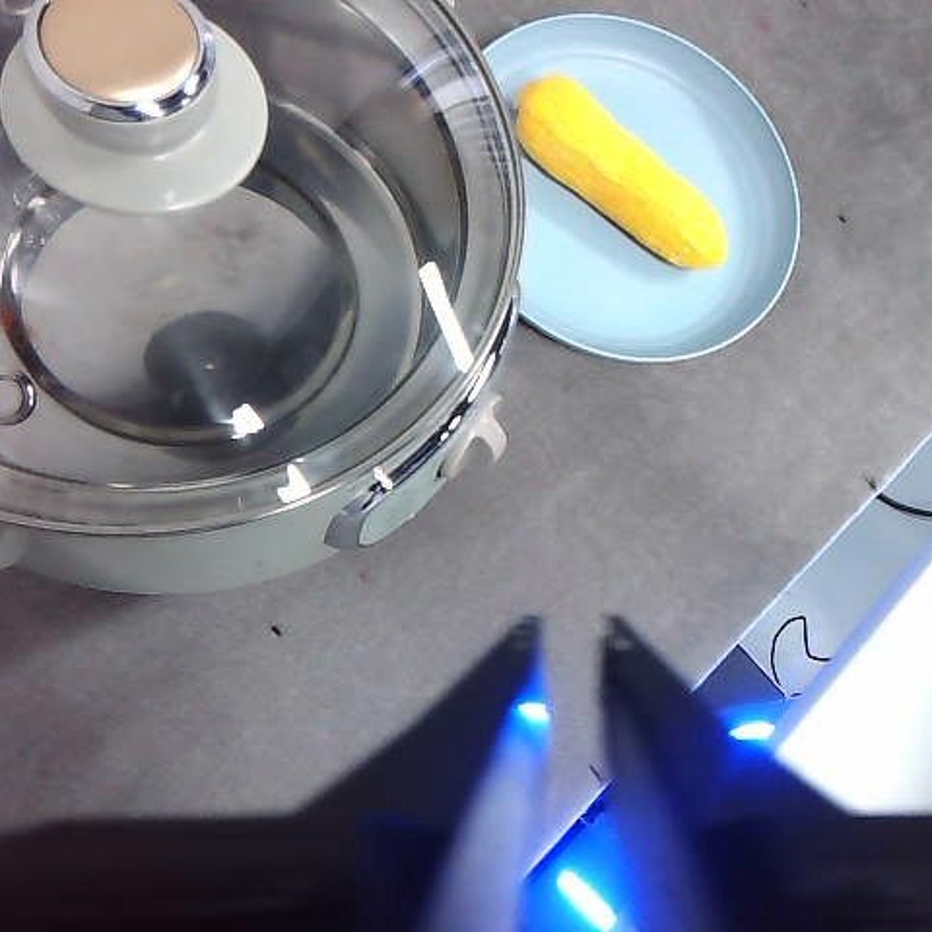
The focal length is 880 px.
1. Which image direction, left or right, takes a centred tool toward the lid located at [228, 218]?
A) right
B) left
B)
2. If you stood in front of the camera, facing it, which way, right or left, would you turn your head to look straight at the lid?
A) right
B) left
A)
